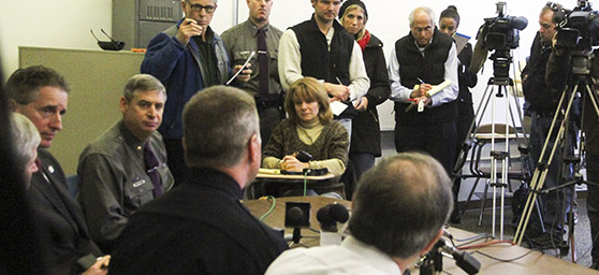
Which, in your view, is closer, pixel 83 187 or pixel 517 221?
pixel 83 187

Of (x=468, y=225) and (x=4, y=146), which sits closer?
(x=4, y=146)

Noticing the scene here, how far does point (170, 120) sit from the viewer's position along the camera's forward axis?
12.2 feet

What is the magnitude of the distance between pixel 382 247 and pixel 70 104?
10.6 feet

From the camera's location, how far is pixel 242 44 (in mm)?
4195

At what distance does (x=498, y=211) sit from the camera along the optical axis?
6297 millimetres

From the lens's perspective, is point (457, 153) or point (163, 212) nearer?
point (163, 212)

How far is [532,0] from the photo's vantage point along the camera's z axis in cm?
674

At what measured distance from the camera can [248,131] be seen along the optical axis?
1709 millimetres

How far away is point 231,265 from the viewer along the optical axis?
1.43 meters

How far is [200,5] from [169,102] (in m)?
0.58

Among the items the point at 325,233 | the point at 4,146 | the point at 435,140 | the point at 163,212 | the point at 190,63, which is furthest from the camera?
the point at 435,140

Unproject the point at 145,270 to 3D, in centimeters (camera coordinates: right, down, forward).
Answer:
(-35, 30, 147)

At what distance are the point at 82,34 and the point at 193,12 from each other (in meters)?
1.09

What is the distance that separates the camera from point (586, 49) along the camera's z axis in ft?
12.4

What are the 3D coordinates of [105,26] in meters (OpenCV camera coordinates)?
(-1.33, -0.76, 4.48)

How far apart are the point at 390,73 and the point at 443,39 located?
471 mm

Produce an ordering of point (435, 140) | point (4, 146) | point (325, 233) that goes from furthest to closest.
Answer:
1. point (435, 140)
2. point (325, 233)
3. point (4, 146)

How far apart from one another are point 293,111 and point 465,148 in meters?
1.37

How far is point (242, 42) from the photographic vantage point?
13.8 ft

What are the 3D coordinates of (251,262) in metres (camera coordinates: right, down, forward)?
(-0.11, 0.28, 1.44)

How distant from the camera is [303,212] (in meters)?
2.09

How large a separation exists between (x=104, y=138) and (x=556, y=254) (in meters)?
3.22
